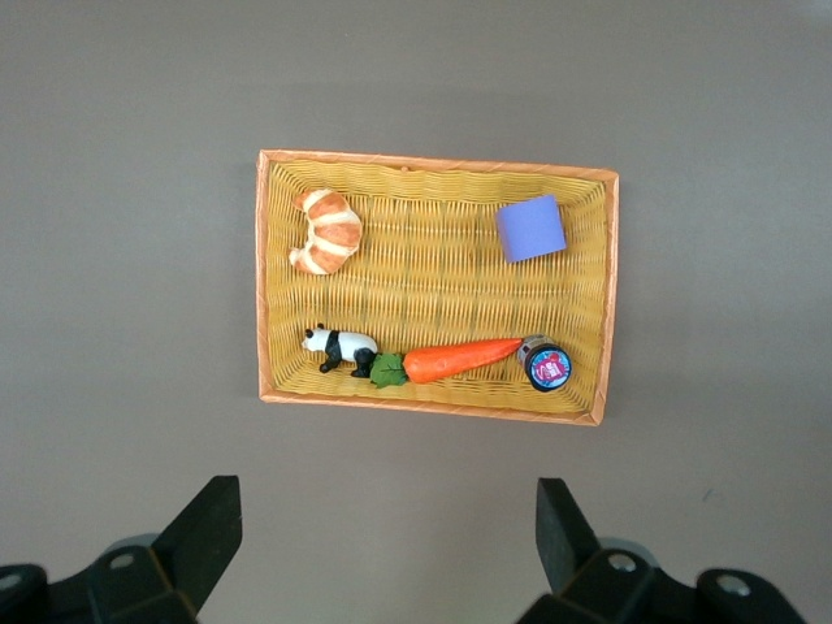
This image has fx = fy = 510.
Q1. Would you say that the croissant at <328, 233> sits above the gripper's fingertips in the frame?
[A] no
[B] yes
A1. B

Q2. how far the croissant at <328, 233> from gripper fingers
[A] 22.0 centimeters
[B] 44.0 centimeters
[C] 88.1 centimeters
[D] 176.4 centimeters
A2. B

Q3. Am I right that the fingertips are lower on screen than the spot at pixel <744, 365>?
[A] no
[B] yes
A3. B

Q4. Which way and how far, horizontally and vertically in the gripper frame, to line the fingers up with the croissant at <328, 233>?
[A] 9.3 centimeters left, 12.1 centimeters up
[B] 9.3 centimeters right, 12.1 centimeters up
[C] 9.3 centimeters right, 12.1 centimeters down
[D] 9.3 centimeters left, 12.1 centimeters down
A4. A

